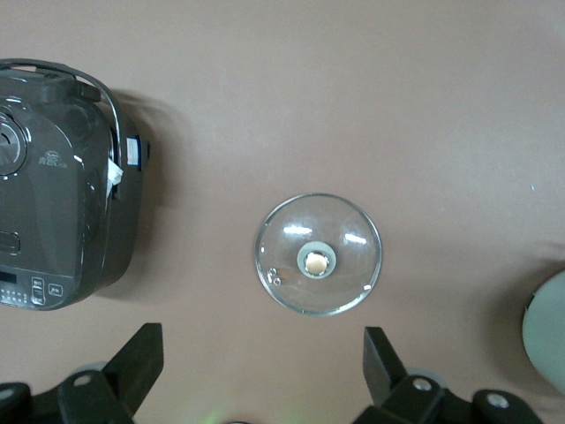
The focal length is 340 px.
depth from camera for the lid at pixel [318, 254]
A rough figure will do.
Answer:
61 centimeters
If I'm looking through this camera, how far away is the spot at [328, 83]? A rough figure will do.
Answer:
62 centimeters
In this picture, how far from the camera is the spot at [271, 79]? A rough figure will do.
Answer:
63 centimeters
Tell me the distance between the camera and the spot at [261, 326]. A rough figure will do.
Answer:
69 centimeters
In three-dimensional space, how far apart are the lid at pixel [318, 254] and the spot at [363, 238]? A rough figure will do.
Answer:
10 centimeters
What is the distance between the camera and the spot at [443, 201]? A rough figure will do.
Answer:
63 centimeters
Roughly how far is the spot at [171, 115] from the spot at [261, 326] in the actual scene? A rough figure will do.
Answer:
45 centimeters
